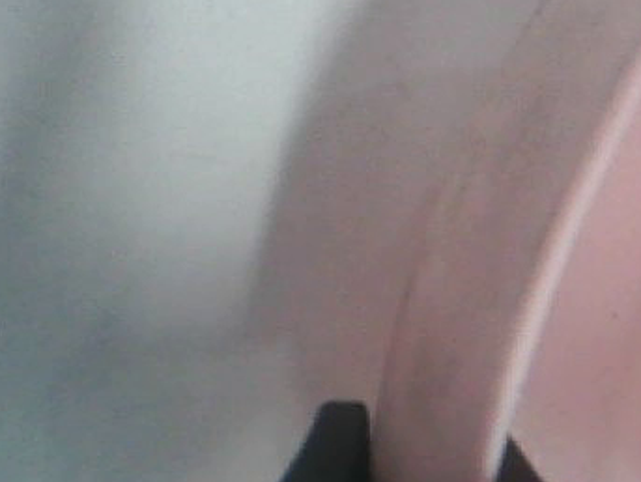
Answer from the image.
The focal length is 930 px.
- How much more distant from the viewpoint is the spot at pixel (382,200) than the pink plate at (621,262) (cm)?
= 2
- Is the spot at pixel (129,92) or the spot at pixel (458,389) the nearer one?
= spot at pixel (458,389)
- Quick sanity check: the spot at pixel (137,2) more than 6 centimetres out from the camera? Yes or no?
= Yes.
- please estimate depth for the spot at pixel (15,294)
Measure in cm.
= 12
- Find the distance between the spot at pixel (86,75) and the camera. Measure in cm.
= 12
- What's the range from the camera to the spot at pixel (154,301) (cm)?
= 13
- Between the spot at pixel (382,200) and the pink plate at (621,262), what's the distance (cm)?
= 4
